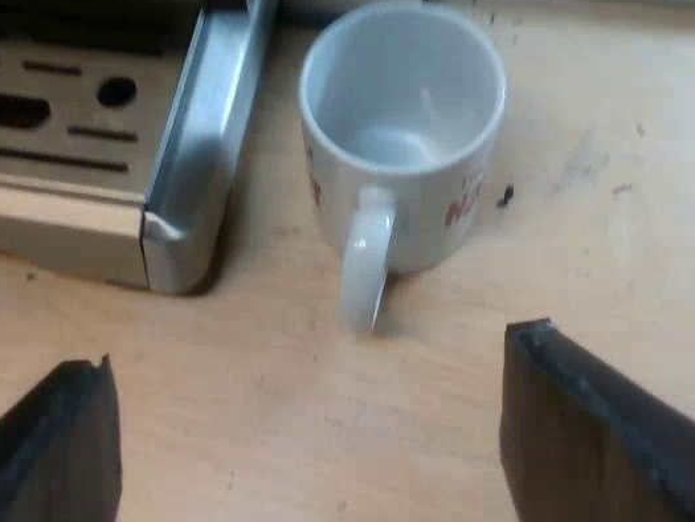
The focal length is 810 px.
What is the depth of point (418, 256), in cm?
36.9
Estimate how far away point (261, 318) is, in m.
0.382
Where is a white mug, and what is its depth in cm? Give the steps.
Pixel: (405, 81)
Opposite edges: (390, 1), (426, 266)
Apparent size = √((426 − 390)² + (266 − 1)²) = 267 px
Physical size ≈ 12.2 cm
Depth = focal length × physical size / apparent size = 810 × 12.2 / 267 = 37.0 cm
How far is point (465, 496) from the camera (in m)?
0.340
